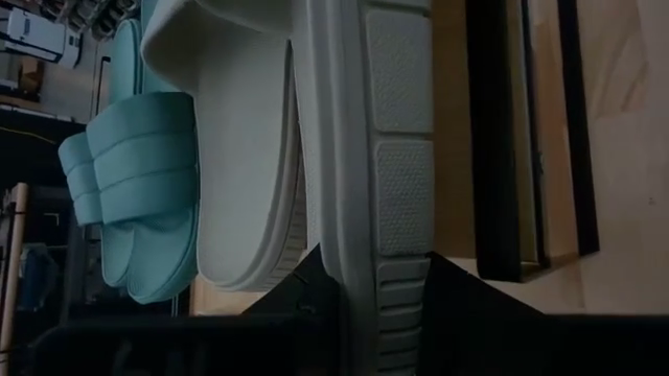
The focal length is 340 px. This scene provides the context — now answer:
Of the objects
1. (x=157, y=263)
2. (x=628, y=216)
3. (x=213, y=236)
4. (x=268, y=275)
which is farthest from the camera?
(x=157, y=263)

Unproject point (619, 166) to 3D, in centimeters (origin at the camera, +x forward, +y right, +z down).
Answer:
(21.1, 17.8, -1.6)

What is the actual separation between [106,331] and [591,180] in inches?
10.51

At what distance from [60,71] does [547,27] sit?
6186 millimetres

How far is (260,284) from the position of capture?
6.17 inches

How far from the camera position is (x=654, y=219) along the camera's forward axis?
198 millimetres

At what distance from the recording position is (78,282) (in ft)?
6.650

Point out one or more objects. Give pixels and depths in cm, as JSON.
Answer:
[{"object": "grey slide", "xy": [402, 157], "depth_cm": 7.3}]

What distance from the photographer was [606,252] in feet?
0.694

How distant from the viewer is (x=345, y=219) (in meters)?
0.073

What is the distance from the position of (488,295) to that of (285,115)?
0.108 m

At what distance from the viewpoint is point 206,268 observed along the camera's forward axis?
0.580ft

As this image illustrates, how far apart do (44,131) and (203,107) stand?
5104 mm

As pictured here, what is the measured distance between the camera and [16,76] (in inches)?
168.91

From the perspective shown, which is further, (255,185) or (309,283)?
(255,185)

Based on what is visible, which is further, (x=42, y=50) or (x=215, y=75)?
(x=42, y=50)

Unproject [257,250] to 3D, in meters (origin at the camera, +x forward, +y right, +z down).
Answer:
(0.153, -0.036, 0.026)

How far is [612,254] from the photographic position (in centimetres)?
20.9
